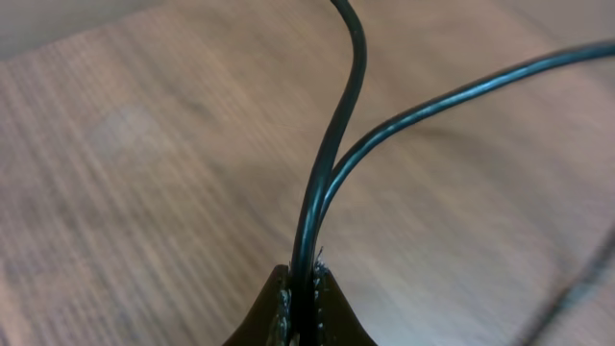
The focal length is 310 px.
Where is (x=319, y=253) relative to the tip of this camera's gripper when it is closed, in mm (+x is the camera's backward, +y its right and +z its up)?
(-68, 7, -8)

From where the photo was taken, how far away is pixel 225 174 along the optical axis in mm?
178

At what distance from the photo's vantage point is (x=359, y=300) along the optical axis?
15.6 centimetres

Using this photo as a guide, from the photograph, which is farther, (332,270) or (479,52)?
(479,52)

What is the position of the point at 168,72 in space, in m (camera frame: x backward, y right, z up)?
(-0.204, -0.092, 0.067)

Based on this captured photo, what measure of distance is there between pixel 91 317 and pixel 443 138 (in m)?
0.217

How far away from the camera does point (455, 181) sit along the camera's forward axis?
191 millimetres

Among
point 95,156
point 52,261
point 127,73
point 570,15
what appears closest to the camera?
point 52,261

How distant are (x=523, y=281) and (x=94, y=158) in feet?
0.812

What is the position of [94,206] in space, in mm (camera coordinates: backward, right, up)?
(-163, -113, -17)

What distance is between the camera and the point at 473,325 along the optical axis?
0.157 m

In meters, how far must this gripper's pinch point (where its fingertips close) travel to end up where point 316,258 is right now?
0.068

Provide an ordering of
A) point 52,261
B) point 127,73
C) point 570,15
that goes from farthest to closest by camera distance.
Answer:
point 570,15, point 127,73, point 52,261

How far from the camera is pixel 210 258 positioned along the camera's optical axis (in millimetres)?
158

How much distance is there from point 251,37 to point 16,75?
0.148 meters

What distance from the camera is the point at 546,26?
24.6cm

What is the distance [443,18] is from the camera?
0.255 meters

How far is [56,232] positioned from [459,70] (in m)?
0.274

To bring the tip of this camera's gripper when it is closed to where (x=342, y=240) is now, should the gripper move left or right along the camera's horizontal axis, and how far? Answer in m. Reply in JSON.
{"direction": "right", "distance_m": 0.019}

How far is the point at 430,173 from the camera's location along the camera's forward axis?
192 millimetres

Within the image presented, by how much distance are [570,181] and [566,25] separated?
0.127m

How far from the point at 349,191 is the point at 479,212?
79mm

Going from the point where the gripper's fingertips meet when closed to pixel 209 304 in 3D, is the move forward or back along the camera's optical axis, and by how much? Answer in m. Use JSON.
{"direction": "forward", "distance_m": 0.054}

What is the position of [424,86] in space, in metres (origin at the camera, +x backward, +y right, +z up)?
(-0.221, 0.082, 0.062)

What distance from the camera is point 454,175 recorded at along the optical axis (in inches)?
7.60

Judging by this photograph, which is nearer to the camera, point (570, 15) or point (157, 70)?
point (157, 70)

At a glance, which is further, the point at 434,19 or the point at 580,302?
the point at 434,19
